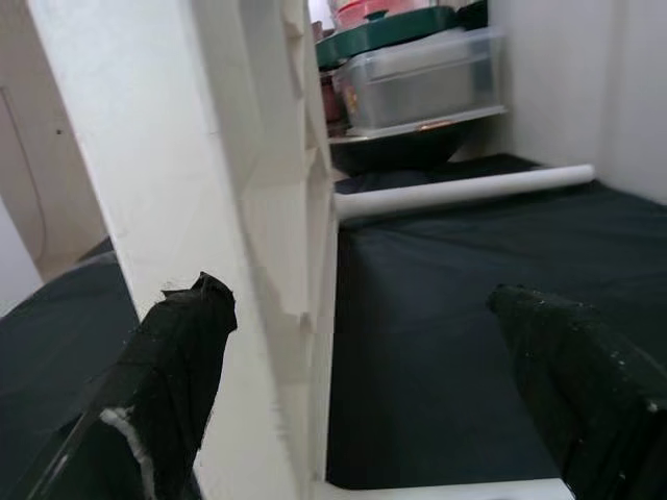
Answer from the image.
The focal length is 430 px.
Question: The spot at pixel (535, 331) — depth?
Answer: 3.4in

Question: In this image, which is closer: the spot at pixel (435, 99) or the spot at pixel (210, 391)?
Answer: The spot at pixel (210, 391)

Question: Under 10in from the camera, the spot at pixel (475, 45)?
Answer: No

